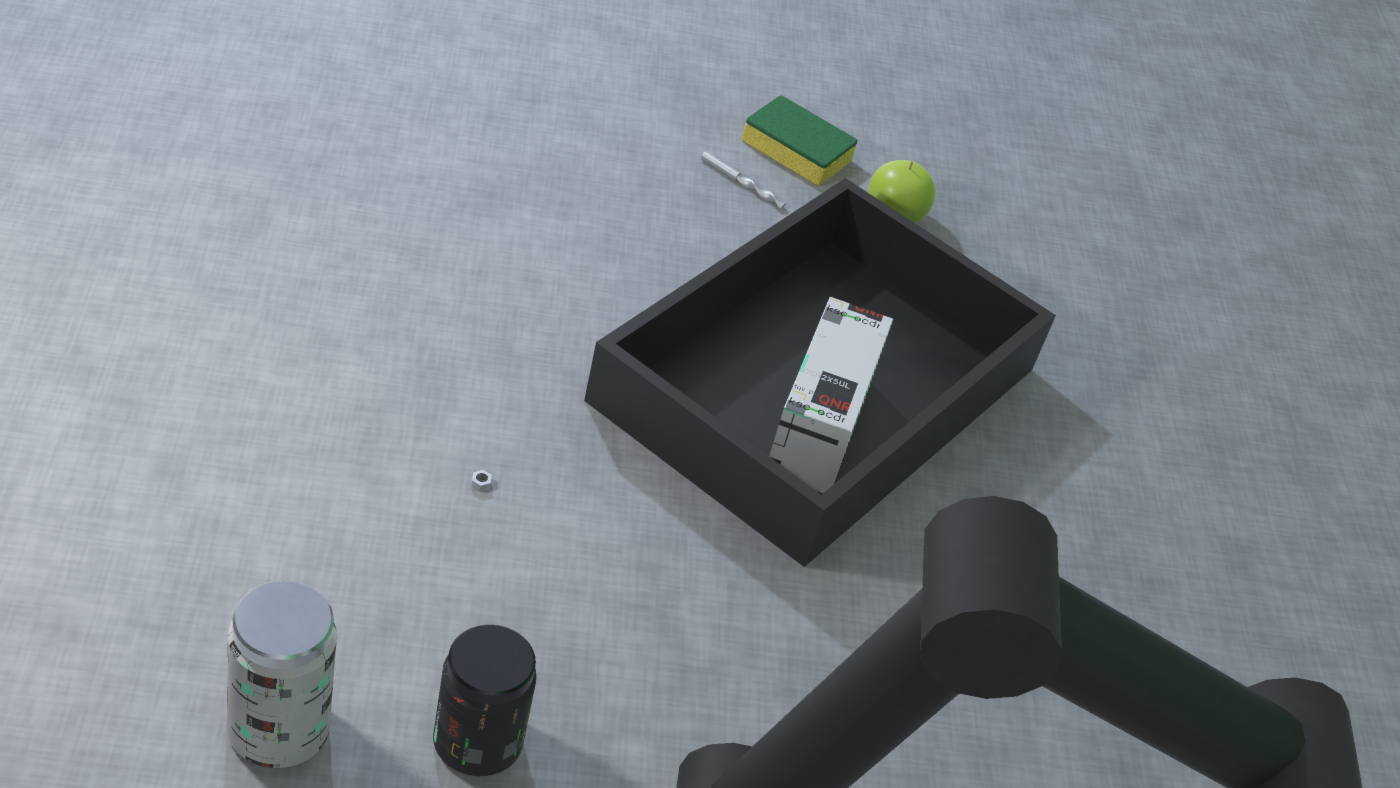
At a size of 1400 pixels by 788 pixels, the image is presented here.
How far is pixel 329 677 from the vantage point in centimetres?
132.6

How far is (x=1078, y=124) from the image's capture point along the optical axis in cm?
216.4

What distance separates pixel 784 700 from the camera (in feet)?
4.914

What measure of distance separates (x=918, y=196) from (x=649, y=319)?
39.0 centimetres

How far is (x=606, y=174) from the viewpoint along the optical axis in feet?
6.349

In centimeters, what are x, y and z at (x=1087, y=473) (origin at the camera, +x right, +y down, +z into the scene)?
(36.6, 7.5, 175.1)

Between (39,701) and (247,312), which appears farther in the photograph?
(247,312)

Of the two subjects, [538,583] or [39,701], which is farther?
[538,583]

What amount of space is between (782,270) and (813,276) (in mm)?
37

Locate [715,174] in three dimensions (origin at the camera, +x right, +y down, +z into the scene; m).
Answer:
(0.016, -0.233, 1.969)

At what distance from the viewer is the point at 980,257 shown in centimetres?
195.3

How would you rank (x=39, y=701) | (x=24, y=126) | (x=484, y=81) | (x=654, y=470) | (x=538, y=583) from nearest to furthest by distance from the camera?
(x=39, y=701) < (x=538, y=583) < (x=654, y=470) < (x=24, y=126) < (x=484, y=81)

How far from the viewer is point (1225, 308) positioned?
6.460 feet

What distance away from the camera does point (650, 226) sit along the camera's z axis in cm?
188.9

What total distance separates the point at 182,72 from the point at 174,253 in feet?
0.928

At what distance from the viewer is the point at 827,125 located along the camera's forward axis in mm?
2018

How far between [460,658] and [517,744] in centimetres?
9.3
